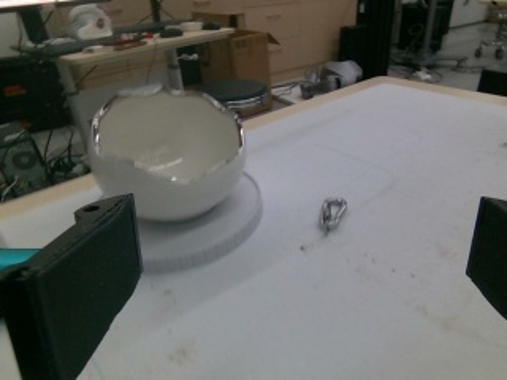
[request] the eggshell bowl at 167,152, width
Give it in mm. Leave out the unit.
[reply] 122
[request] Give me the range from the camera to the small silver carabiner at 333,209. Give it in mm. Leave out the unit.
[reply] 339
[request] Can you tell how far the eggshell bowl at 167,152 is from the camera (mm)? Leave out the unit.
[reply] 351
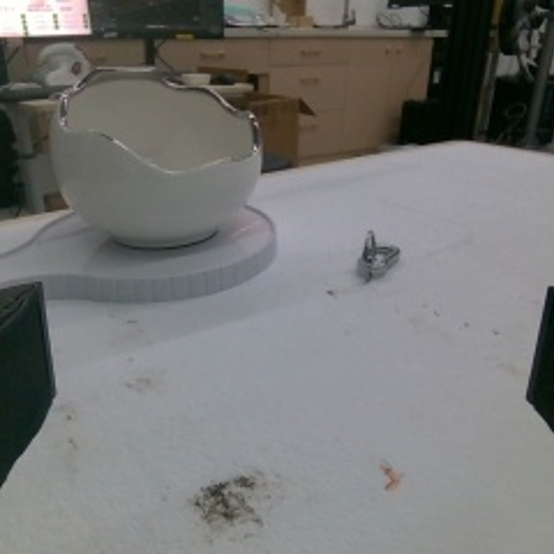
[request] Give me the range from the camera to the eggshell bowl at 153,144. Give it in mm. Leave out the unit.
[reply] 371
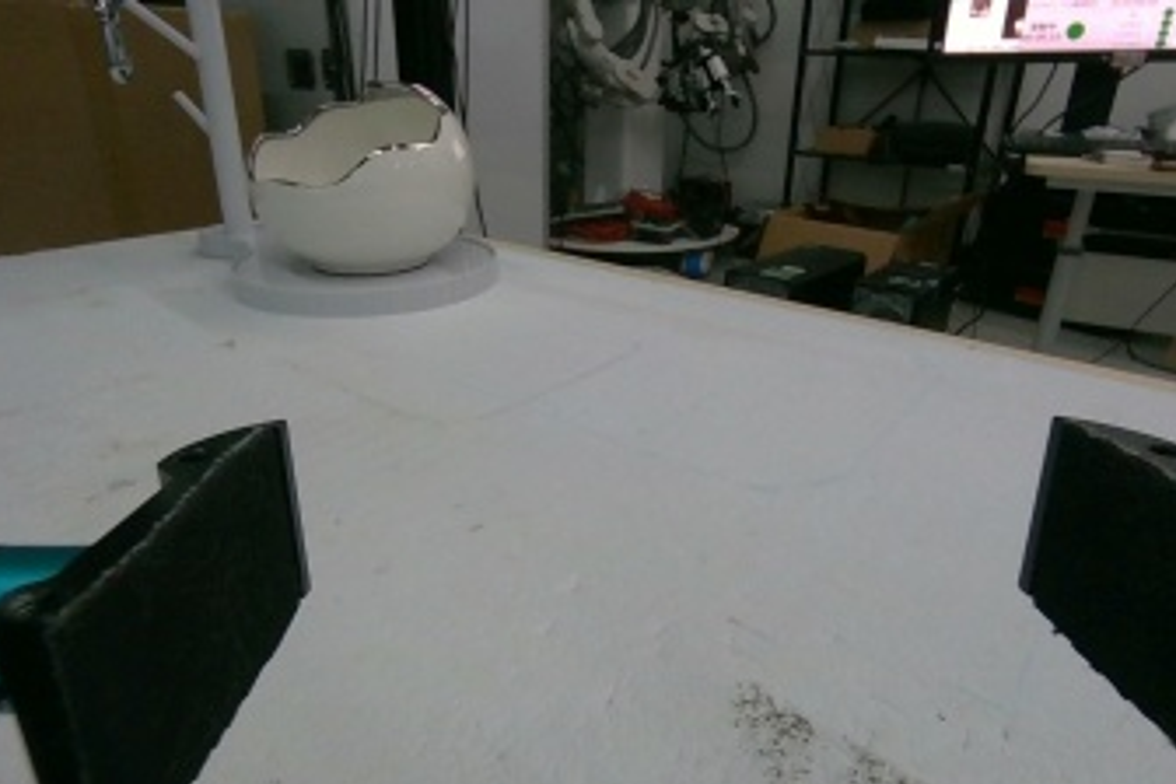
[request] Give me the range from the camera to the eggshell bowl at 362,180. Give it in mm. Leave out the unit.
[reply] 408
